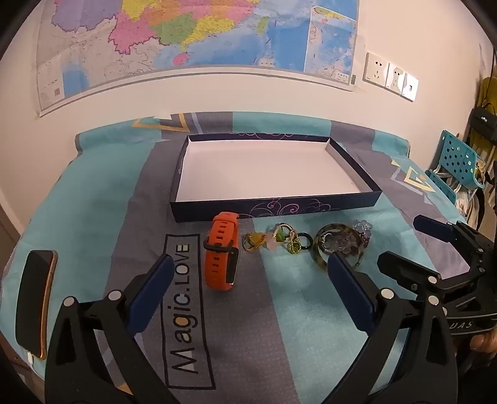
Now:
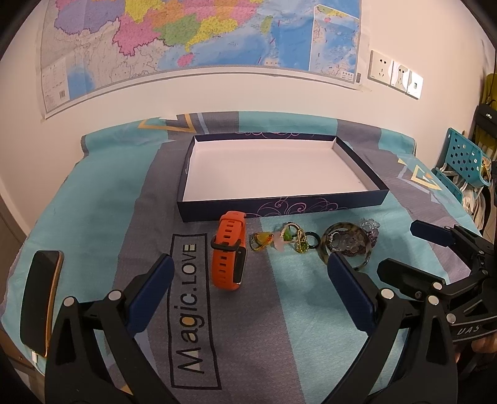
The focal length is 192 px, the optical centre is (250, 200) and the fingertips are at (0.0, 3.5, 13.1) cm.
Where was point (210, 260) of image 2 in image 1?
[203, 260]
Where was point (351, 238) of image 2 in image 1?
[344, 239]
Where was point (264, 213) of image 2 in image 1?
[257, 214]
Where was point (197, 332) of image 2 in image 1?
[190, 333]
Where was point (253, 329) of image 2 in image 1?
[246, 329]
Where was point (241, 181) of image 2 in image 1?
[234, 181]
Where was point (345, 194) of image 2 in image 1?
[338, 195]
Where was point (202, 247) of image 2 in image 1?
[195, 248]
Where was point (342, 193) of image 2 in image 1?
[335, 194]
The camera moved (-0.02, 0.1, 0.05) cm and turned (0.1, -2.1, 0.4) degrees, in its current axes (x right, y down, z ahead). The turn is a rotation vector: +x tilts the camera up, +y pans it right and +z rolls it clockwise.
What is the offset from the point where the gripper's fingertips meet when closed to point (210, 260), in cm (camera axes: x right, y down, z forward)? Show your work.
Same point in image 1: (203, 260)
Lens distortion: small
Without the rotation = (203, 260) rotated by (-0.1, 2.1, -0.4) degrees = (211, 260)
Shift in x = 211 − 210 = 1 px, too small to triangulate
Estimated depth ≈ 18.2 cm
Right of the camera ≈ -4.0 cm
Down from the camera ≈ 6.0 cm
Offset = (right, down, depth) − fingertips = (-4.0, 6.0, 18.2) − (0.0, 3.5, 13.1) = (-4.0, 2.5, 5.1) cm
Between the fingers? no
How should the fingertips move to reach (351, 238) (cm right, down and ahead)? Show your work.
Same point in image 1: (344, 239)
Lens distortion: too large to triangulate
Estimated depth ≈ 19.6 cm
Right of the camera ≈ 11.7 cm
Down from the camera ≈ 4.4 cm
Offset = (right, down, depth) − fingertips = (11.7, 4.4, 19.6) − (0.0, 3.5, 13.1) = (11.7, 0.9, 6.5) cm
Between the fingers? no
